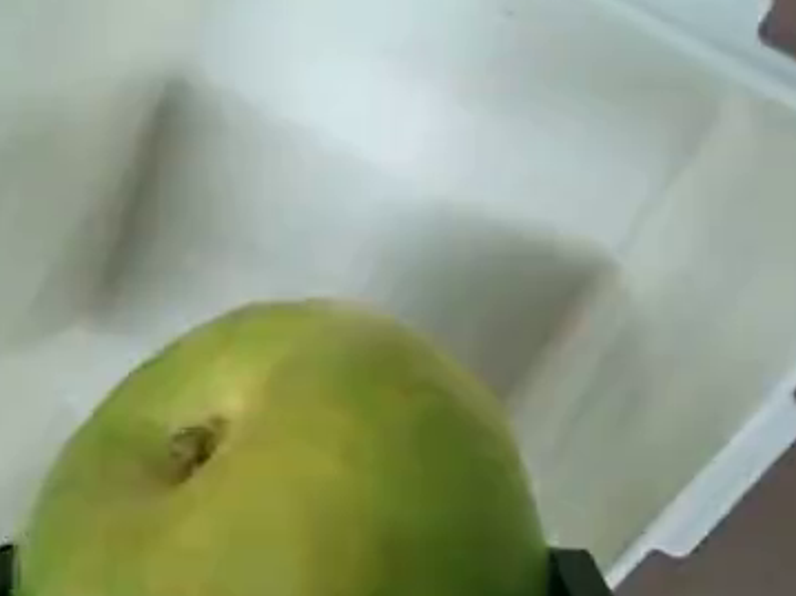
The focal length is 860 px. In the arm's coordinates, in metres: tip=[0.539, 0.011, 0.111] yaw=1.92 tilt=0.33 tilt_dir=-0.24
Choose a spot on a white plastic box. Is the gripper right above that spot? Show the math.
White plastic box: at (362, 158)
Spot straight below the gripper: (391, 312)
Gap right in the image ≈ -0.009 m
Gap up in the image ≈ 0.047 m
Image right, in the arm's axes = (cos(yaw), sin(yaw)) = (cos(1.92), sin(1.92)) = (-0.342, 0.940)
Image up, in the arm's axes = (-sin(yaw), cos(yaw)) = (-0.940, -0.342)
Move = gap right · image right + gap up · image up = -0.009 · (-0.342, 0.940) + 0.047 · (-0.940, -0.342) = (-0.041, -0.025) m
New position = tip + move = (0.539, 0.011) + (-0.041, -0.025) = (0.498, -0.014) m
Distance to move = √((-0.041)² + (-0.025)²) = 0.048 m
Lined up (within 0.02 m)? 0.048 ≥ 0.02, so no
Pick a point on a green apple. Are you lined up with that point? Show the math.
Green apple: at (291, 557)
Spot straight below the gripper: (391, 312)
Gap right in the image ≈ 0.008 m (measured parallel to the ground, though from here the point appears left of the landing spot)
Gap up in the image ≈ 0.032 m (measured parallel to the ground, though from here the point appears below the landing spot)
Image right, in the arm's axes = (cos(yaw), sin(yaw)) = (cos(1.92), sin(1.92)) = (-0.342, 0.940)
Image up, in the arm's axes = (-sin(yaw), cos(yaw)) = (-0.940, -0.342)
Move = gap right · image right + gap up · image up = 0.008 · (-0.342, 0.940) + 0.032 · (-0.940, -0.342) = (-0.033, -0.003) m
New position = tip + move = (0.539, 0.011) + (-0.033, -0.003) = (0.506, 0.008) m
Distance to move = √((-0.033)² + (-0.003)²) = 0.033 m
Lined up (within 0.02 m)? 0.033 ≥ 0.02, so no
